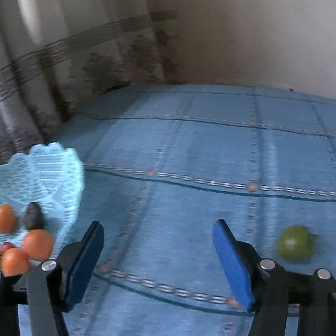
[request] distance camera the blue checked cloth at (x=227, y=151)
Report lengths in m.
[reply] I'd say 0.273 metres.
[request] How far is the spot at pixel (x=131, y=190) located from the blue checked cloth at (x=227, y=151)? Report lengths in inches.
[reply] The distance is about 5.4 inches.
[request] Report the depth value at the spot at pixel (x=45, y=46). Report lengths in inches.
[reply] Roughly 12.3 inches from the viewpoint.
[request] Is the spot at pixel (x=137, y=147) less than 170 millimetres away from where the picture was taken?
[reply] No.
